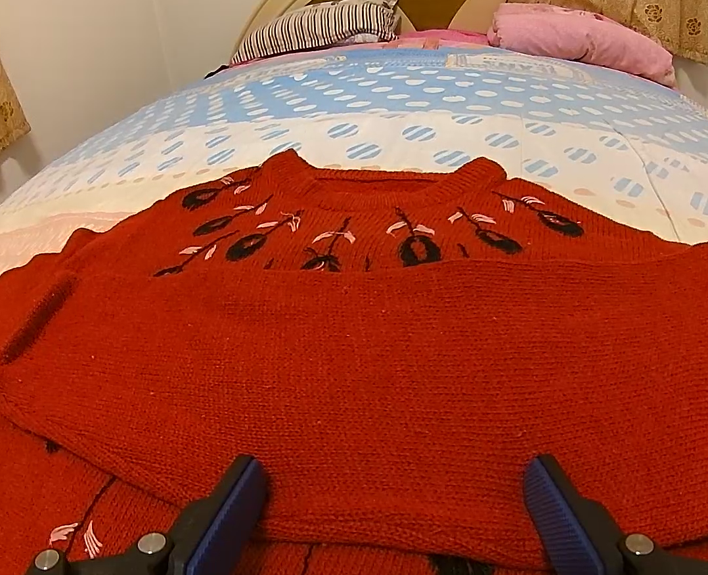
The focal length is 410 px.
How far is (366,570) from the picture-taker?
0.263 ft

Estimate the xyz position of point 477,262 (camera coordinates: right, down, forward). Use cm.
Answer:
(5.4, -1.2, 17.4)

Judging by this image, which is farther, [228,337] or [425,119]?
[425,119]

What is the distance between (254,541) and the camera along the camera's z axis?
9.0 cm

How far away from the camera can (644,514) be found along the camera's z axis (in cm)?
7.3

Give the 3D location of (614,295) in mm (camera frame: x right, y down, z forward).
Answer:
(111, 0, 149)

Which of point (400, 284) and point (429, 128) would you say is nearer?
point (400, 284)

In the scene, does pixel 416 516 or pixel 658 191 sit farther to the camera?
pixel 658 191

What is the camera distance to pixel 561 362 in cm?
12.5

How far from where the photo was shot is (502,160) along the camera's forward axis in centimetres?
29.3

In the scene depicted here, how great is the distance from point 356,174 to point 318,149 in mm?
84

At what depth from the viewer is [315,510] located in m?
0.095

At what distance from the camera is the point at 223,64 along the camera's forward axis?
178.6cm

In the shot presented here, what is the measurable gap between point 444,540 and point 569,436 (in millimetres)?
50

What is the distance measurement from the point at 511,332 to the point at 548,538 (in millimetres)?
79

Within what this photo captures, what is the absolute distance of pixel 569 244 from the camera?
189mm

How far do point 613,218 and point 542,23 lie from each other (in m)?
1.042

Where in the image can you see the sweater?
(388, 373)
